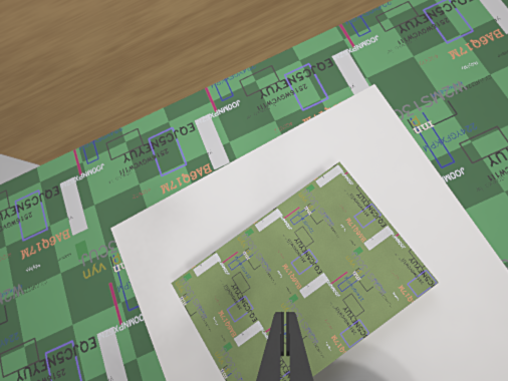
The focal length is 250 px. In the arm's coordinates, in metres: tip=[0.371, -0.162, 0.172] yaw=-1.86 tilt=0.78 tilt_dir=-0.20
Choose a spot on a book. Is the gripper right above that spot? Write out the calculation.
Book: pixel (305, 274)
Going straight down, the gripper lands at: (294, 284)
Offset right in the image ≈ 0.009 m
Offset up in the image ≈ 0.008 m
Image right, in the arm's axes = (cos(yaw), sin(yaw)) = (cos(-1.86), sin(-1.86)) = (-0.285, -0.958)
Image up, in the arm's axes = (-sin(yaw), cos(yaw)) = (0.958, -0.285)
Move = offset right · image right + offset up · image up = 0.009 · (-0.285, -0.958) + 0.008 · (0.958, -0.285) = (0.005, -0.011) m
Target = tip + move = (0.371, -0.162) + (0.005, -0.011) = (0.376, -0.173) m
Length of the move = √(0.005² + (-0.011)²) = 0.012 m
Lined up (within 0.02 m)? 0.012 < 0.02, so yes
